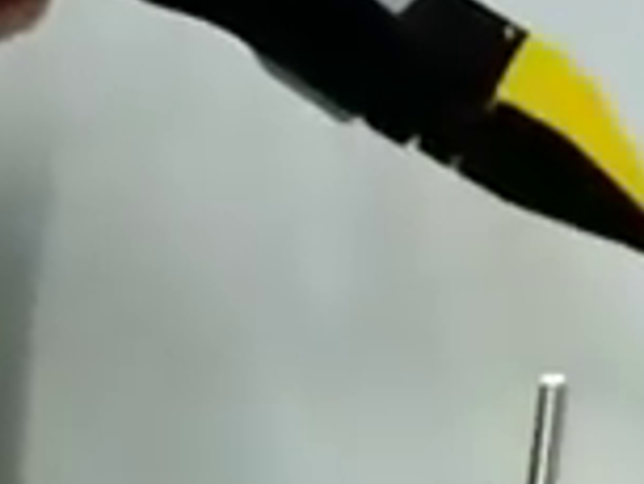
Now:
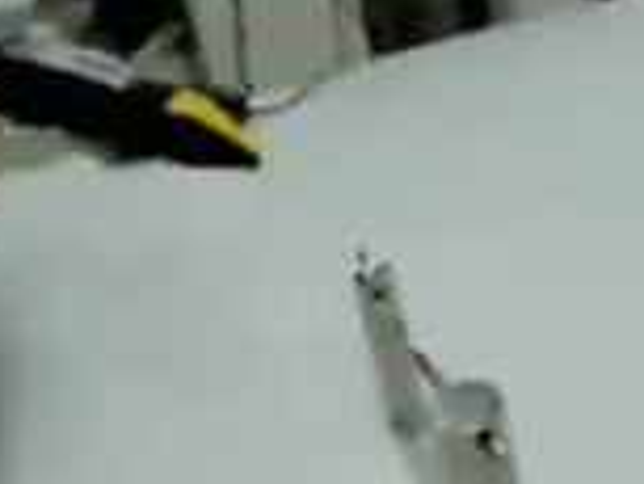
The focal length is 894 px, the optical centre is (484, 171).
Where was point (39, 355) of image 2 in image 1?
[29, 265]
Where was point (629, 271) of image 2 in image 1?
out of view
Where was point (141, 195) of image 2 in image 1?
out of view
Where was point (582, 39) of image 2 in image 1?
out of view
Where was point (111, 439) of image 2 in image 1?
out of view
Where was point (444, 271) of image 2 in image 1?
out of view
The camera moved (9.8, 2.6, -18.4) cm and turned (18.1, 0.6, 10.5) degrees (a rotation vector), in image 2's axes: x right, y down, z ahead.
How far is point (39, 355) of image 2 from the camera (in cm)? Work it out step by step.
Same point in image 1: (29, 265)
Lens distortion: too large to triangulate
Estimated depth ≈ 37.7 cm
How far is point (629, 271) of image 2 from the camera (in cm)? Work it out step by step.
Same point in image 1: out of view, so can't triangulate
Estimated depth ≈ 37.7 cm
